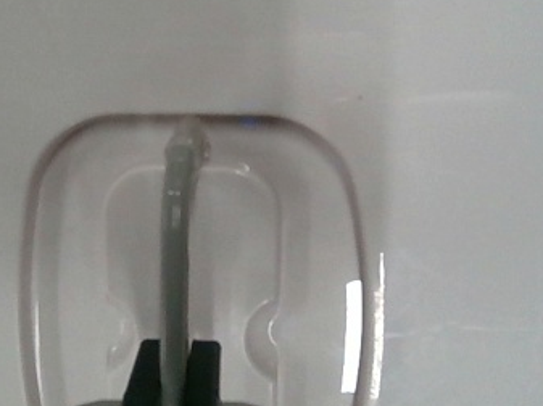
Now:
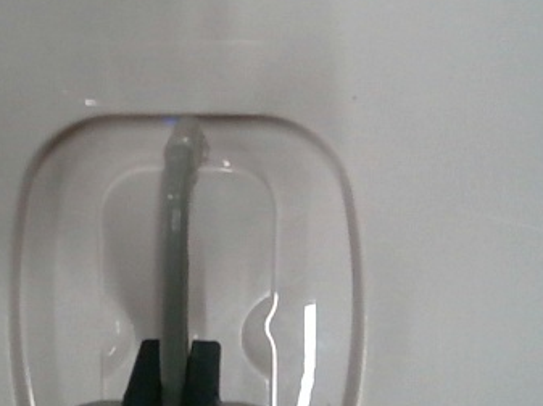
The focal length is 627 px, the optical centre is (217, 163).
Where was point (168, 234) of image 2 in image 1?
moved
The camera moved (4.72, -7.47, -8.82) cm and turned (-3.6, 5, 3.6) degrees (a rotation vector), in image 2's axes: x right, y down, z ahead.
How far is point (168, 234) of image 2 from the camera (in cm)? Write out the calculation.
Match in image 1: it moved, so can't triangulate
Depth ≈ 15.8 cm
